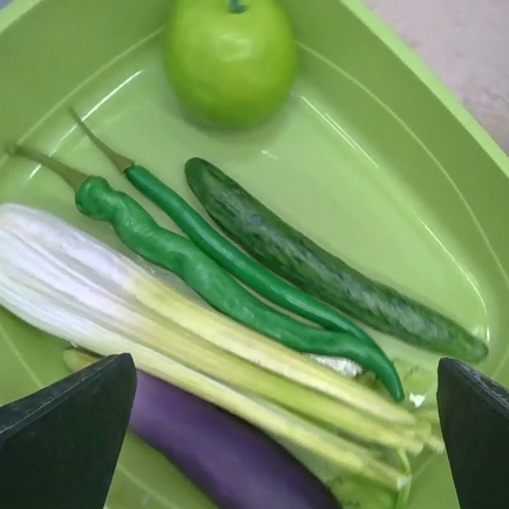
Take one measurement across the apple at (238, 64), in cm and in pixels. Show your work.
Actual size ≈ 7.6 cm
Edge pixels: (164, 64), (297, 64)
Size in pixels = 297 - 164 = 133 px
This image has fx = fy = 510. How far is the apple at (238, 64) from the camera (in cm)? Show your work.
Depth = focal length · actual size / size in pixels = 510 · 7.6 / 133 = 29.1 cm
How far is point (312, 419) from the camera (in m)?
0.309
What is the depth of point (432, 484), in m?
0.311
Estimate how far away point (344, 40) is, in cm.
29.6
